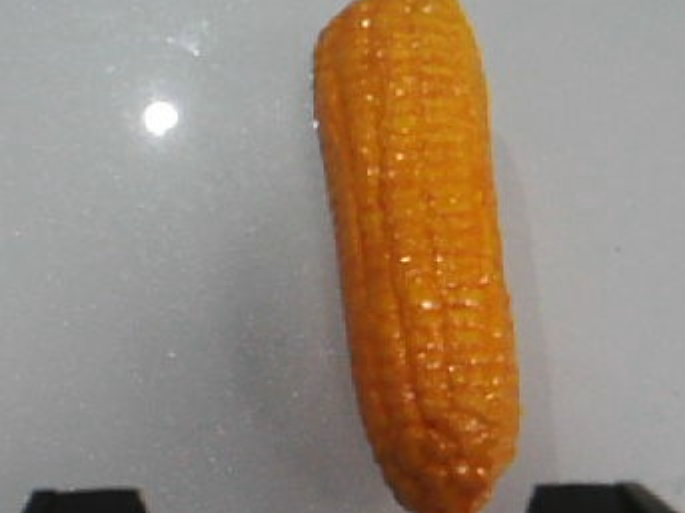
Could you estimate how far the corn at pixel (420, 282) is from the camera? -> Maybe 216 millimetres.
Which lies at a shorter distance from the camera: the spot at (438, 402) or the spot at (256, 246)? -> The spot at (438, 402) sits closer.
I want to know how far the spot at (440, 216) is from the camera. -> Its depth is about 222 millimetres.
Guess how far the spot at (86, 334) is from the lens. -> I'd estimate 263 millimetres.
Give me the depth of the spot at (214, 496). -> Estimated at 245 millimetres.
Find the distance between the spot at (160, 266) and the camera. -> 269 millimetres.
